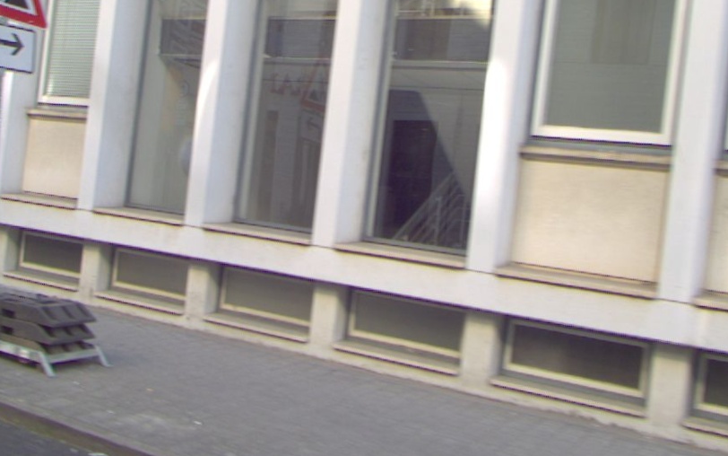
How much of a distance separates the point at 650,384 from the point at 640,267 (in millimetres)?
751

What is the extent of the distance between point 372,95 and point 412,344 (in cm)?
194

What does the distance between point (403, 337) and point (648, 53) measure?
2.69 metres

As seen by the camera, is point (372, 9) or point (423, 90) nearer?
point (372, 9)

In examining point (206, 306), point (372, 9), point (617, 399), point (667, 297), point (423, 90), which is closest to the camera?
point (667, 297)

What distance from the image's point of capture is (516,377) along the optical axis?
21.4ft

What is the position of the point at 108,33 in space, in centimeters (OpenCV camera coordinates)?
(-240, -175, 808)

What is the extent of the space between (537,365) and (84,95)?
5064 millimetres

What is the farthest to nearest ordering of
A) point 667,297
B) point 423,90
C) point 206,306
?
1. point 423,90
2. point 206,306
3. point 667,297

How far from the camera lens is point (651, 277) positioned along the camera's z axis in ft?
20.1

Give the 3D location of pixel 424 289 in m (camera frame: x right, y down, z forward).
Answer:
(0.44, 0.43, 6.59)

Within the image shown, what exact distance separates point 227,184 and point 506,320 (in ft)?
8.96

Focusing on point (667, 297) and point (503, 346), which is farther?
point (503, 346)

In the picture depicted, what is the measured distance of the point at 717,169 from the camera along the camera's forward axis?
19.4 ft

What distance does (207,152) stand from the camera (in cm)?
754

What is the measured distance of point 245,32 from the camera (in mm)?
7732

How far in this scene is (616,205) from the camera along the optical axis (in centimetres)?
623

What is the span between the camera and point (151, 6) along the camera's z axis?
8.41 meters

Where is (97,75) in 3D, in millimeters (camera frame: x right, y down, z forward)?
(-2518, -1377, 8132)

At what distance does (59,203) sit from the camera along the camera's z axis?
8.48m

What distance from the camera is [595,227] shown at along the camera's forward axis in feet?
20.7

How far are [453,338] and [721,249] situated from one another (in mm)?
1955

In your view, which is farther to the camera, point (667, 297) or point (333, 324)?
point (333, 324)
